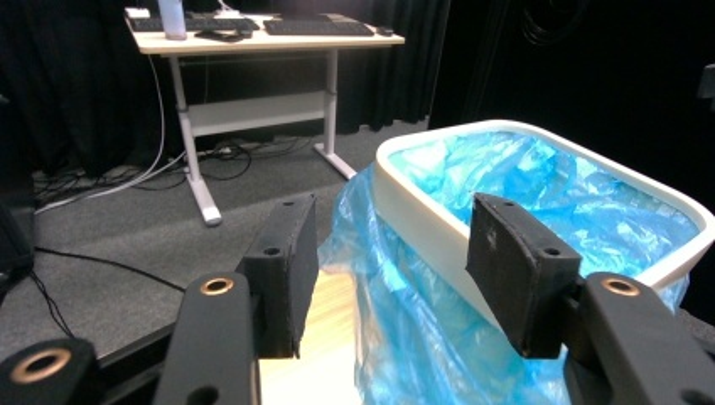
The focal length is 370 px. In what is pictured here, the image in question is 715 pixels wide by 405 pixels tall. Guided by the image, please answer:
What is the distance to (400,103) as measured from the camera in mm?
2610

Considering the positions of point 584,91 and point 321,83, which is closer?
point 584,91

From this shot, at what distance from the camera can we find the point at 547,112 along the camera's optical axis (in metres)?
1.325

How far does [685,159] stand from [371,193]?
119.1 cm

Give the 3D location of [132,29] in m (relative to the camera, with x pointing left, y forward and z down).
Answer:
(0.765, 1.227, -0.588)

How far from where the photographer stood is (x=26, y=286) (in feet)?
4.032

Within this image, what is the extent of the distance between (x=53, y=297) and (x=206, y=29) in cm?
104.3

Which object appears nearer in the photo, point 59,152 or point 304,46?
point 304,46

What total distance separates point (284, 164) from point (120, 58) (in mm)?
882

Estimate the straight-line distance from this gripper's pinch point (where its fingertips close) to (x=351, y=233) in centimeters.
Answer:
11.3

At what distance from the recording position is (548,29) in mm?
1259

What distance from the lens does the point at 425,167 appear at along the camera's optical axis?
10.82 inches

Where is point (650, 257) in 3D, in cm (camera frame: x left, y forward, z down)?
(-14.3, 17.9, 2.7)

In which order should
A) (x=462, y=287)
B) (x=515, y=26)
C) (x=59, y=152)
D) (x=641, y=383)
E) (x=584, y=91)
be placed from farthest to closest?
(x=59, y=152) → (x=515, y=26) → (x=584, y=91) → (x=462, y=287) → (x=641, y=383)

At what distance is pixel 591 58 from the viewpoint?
1157mm

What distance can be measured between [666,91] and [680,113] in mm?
70

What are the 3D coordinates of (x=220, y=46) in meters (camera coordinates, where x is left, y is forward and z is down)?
(0.455, 1.197, -0.516)

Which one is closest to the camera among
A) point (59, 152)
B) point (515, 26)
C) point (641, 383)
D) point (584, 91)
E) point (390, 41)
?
point (641, 383)

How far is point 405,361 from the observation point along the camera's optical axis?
7.06 inches

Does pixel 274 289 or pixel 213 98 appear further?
pixel 213 98

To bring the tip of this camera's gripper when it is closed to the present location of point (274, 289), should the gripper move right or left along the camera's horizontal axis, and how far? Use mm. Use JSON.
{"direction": "left", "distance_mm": 26}

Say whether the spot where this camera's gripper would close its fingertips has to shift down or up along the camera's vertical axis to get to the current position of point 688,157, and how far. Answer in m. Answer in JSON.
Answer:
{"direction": "up", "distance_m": 0.133}

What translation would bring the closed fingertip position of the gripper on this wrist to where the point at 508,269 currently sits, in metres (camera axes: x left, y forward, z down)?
(-0.025, -0.029, 0.008)

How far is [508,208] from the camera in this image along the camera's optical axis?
0.096m

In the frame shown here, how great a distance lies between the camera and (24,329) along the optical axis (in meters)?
1.098

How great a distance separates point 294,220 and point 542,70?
147.5 cm

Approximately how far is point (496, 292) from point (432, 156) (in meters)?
0.198
